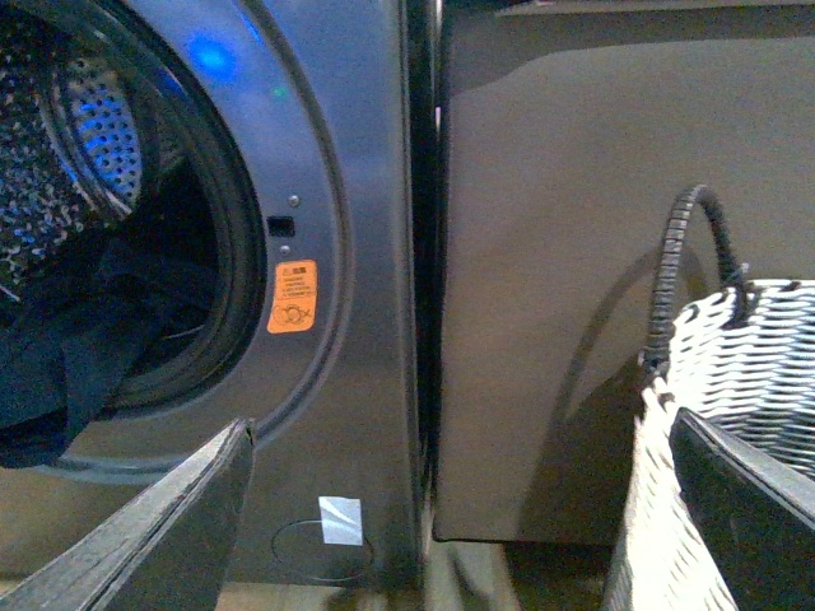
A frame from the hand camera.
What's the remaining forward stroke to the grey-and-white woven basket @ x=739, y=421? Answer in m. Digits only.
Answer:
0.225
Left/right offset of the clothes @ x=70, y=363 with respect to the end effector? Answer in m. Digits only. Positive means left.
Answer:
0.276
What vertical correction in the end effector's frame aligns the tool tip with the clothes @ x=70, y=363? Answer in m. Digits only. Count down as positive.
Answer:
0.165
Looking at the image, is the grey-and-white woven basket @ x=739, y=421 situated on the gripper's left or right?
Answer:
right
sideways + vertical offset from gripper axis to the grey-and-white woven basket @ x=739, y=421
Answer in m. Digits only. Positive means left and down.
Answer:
-0.253, 0.205
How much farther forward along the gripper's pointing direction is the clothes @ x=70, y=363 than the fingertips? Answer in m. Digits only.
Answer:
0.247
